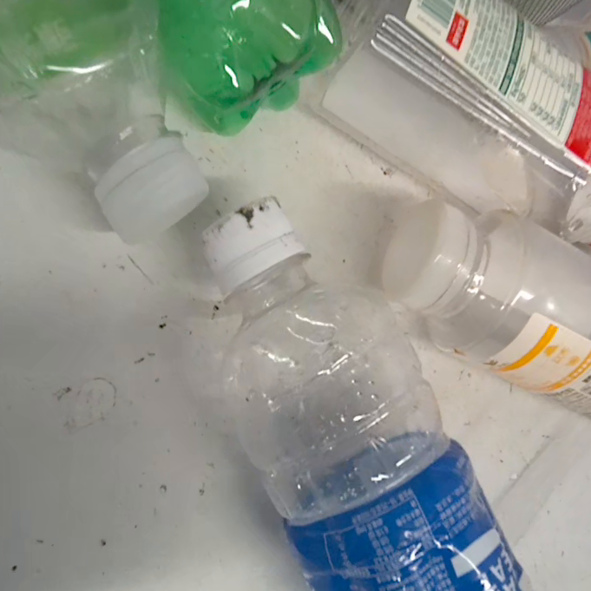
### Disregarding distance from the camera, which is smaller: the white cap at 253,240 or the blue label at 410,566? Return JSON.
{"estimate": "white cap"}

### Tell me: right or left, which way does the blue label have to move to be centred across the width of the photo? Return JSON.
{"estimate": "left"}

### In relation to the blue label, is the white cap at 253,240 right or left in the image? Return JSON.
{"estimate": "left"}

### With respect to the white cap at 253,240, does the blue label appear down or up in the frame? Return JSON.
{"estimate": "down"}

